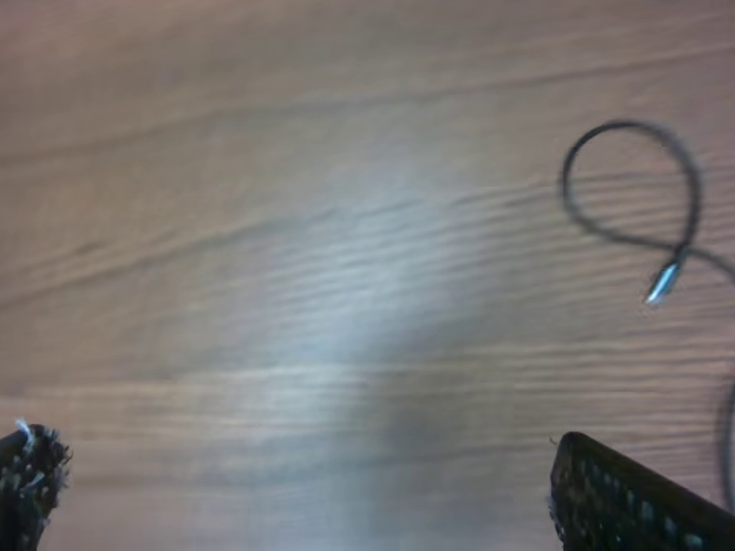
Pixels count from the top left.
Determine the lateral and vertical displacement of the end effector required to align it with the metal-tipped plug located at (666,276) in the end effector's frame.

right: 25.4 cm; down: 7.9 cm

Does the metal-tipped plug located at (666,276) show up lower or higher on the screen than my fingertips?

higher

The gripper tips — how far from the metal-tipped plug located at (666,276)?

36.8 cm

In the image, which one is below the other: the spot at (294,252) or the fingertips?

the fingertips

